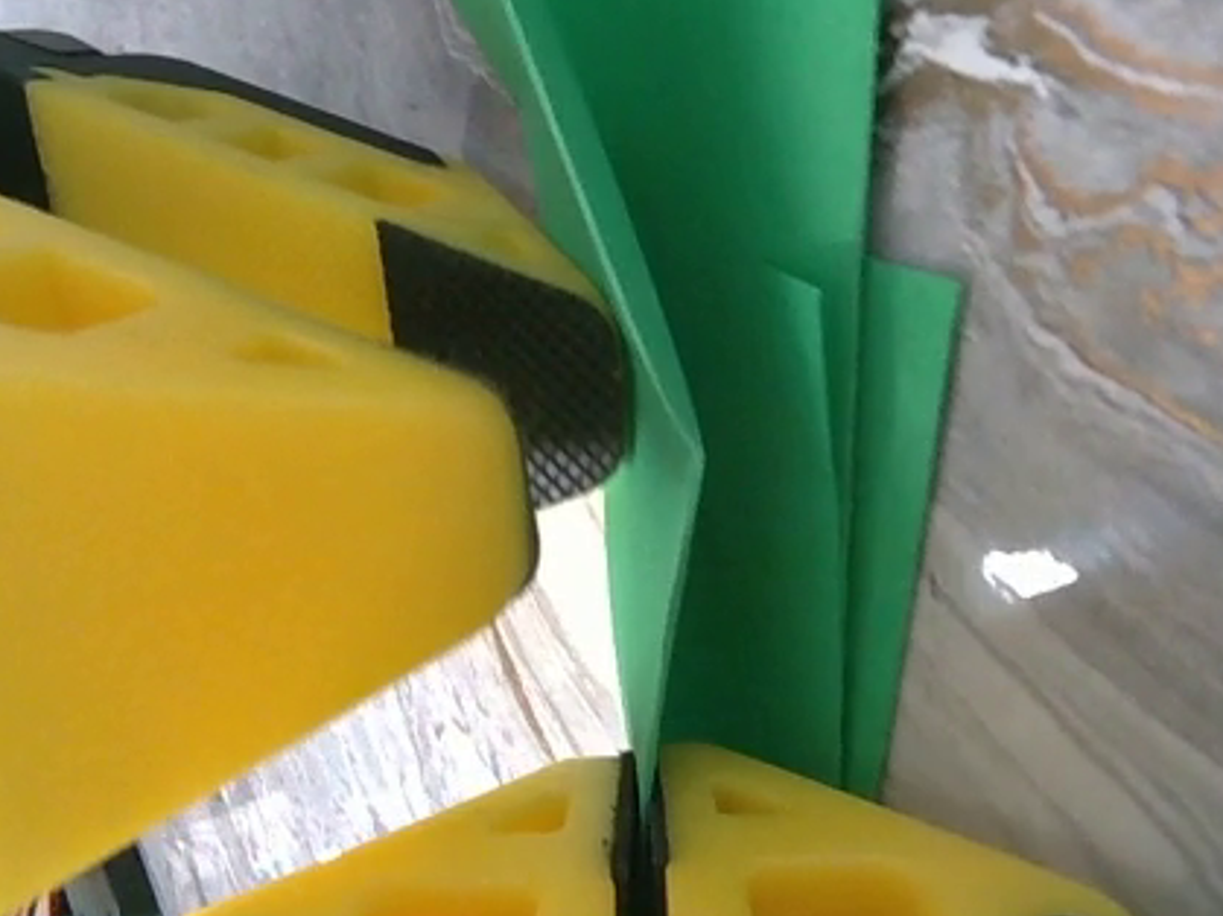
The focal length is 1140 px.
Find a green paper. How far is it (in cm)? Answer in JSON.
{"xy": [909, 310], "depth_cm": 7.8}
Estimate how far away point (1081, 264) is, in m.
0.07
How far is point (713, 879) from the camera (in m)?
0.07
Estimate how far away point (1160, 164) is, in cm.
6.3
